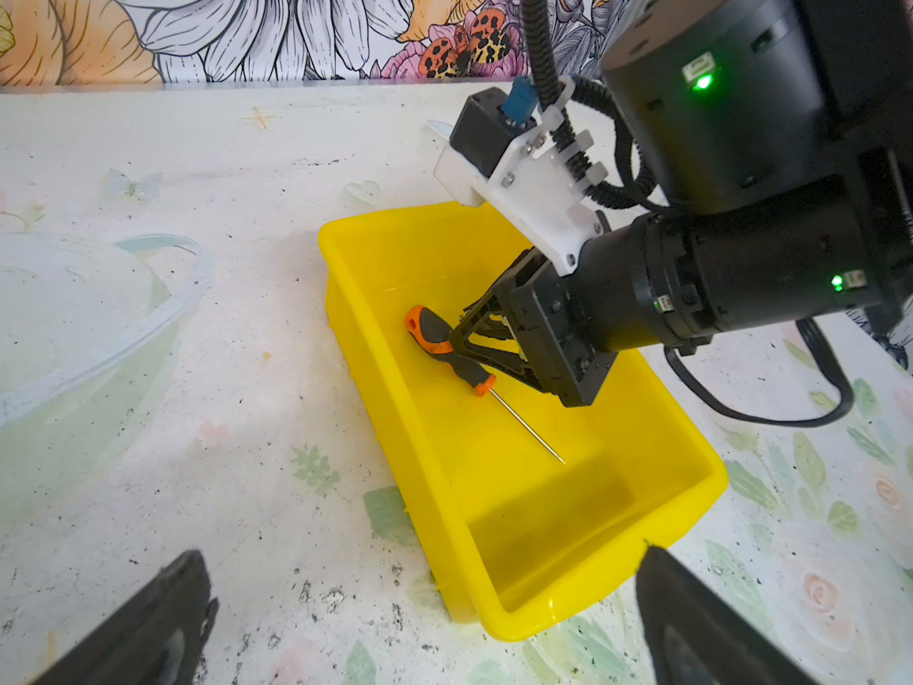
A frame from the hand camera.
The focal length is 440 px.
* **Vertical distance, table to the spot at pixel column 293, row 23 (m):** 0.046
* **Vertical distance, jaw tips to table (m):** 0.177
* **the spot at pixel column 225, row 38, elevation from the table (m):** 0.029
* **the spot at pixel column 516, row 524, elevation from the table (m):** 0.000
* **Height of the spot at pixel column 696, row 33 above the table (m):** 0.246
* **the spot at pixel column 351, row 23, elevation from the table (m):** 0.049
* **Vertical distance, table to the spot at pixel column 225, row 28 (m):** 0.038
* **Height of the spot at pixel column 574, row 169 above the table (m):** 0.178
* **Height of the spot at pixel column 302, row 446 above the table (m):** 0.000
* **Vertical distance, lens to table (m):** 0.279
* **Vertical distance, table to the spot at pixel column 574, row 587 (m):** 0.074
